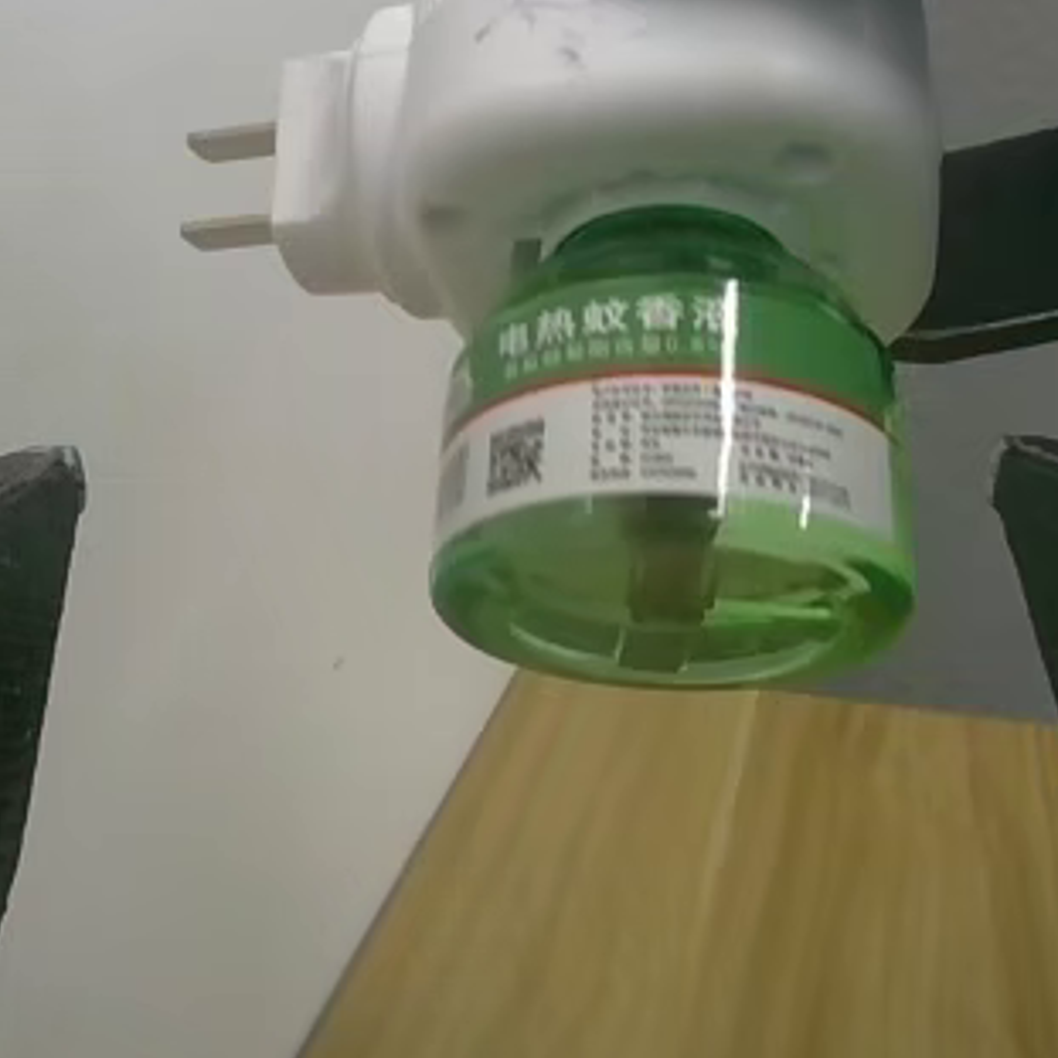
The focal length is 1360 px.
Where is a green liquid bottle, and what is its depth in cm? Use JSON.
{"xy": [668, 488], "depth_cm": 9.4}
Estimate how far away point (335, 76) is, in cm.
13.2
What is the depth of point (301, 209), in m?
0.130
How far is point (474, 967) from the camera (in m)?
0.407
